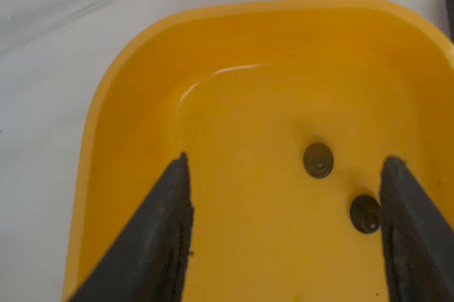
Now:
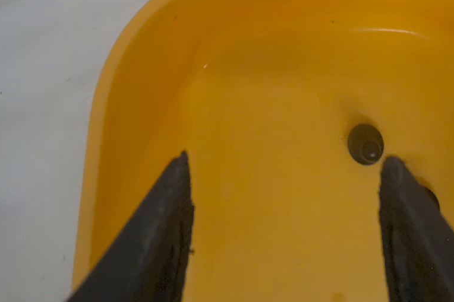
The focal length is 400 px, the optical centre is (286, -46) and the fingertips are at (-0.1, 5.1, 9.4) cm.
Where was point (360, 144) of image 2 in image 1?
[314, 161]
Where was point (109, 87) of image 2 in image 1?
[97, 118]
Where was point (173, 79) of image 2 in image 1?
[153, 109]
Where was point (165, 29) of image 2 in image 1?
[146, 64]
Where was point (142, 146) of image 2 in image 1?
[127, 169]
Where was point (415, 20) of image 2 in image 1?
[349, 50]
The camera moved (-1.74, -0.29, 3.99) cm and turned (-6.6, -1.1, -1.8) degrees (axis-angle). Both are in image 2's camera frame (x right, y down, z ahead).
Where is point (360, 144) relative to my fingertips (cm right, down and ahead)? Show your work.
Match in image 1: (314, 161)
Lens distortion: small
With the camera's turn undone = (314, 161) rotated by (6.6, 1.1, 1.8) degrees = (315, 107)
Parallax in x = 315 − 360 = -45 px
Pixels from centre = 315 − 286 = 29 px
Depth = (focal length × move right − pixels from centre × move ahead) / parallax = (400 × (-1.74) − 29 × 3.99) / (-45) = (-696 − 115.71) / (-45) = -811.71 / (-45) = 18.0 cm
Right of the camera ≈ 3.3 cm
Down from the camera ≈ 8.0 cm
Offset = (right, down, depth) − fingertips = (3.3, 8.0, 18.0) − (-0.1, 5.1, 9.4) = (3.4, 2.9, 8.6) cm
Between the fingers? no
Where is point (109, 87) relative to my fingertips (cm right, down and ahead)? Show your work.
Match in image 1: (97, 118)
Lens distortion: small, but non-square pixels can throw off triangulation
Depth ≈ 13.4 cm
Right of the camera ≈ -6.0 cm
Down from the camera ≈ 4.2 cm
Offset = (right, down, depth) − fingertips = (-6.0, 4.2, 13.4) − (-0.1, 5.1, 9.4) = (-5.9, -0.9, 4.0) cm
Between the fingers? no
